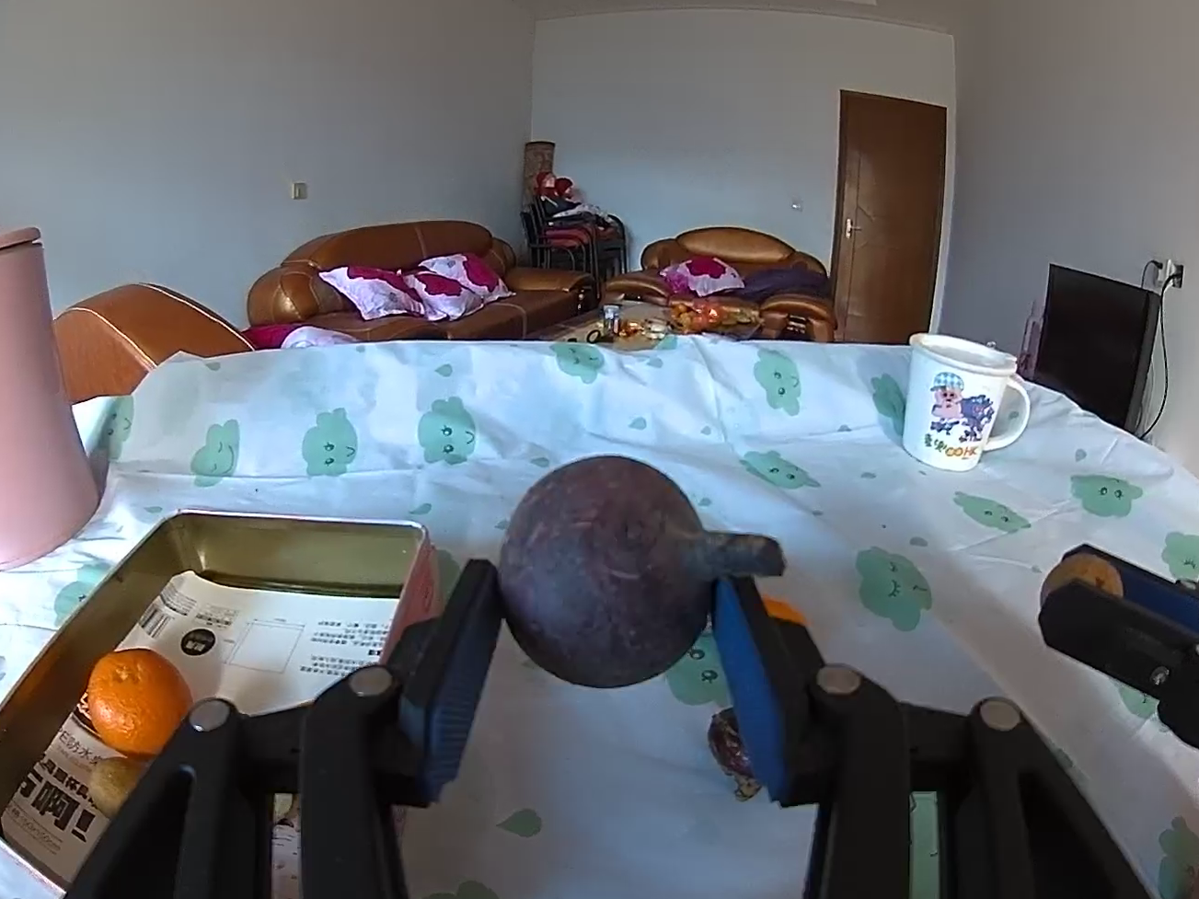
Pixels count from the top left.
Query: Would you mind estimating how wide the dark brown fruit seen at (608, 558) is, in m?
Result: About 0.044 m.
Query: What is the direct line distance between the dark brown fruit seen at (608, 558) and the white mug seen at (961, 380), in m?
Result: About 0.397 m.
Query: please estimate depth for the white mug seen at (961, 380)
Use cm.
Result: About 37.7 cm.
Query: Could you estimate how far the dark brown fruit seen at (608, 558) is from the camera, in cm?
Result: About 10.0 cm.
